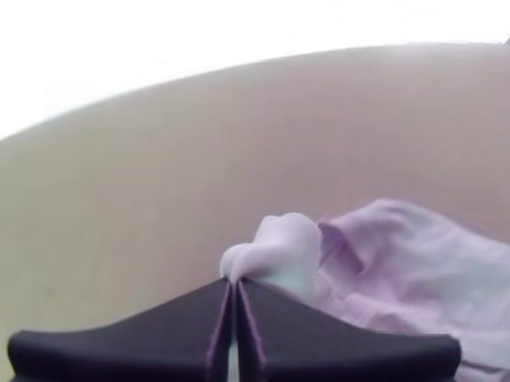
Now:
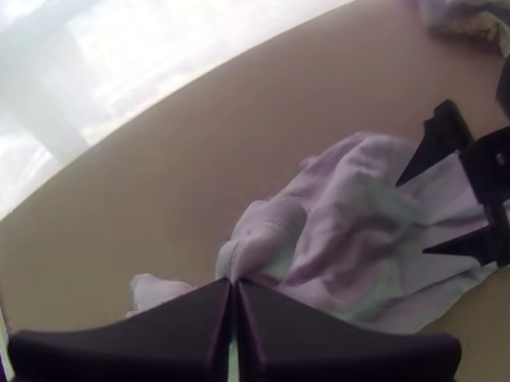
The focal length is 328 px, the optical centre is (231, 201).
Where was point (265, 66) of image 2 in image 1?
[392, 79]
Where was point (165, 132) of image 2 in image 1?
[236, 117]
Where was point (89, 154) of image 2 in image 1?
[104, 105]
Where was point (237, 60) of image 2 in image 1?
[356, 51]
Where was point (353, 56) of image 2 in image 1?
[485, 115]
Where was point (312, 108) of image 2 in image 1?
[441, 169]
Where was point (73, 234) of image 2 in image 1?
[48, 236]
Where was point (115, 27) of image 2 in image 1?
out of view
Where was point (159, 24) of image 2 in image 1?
out of view
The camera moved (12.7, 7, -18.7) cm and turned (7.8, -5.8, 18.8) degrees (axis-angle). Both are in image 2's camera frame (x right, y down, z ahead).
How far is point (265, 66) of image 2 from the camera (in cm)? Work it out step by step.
In image 1: (392, 79)
Lens distortion: too large to triangulate
Estimated depth ≈ 55.2 cm
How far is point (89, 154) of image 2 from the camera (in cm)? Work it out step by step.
In image 1: (104, 105)
Lens distortion: too large to triangulate
Estimated depth ≈ 54.0 cm
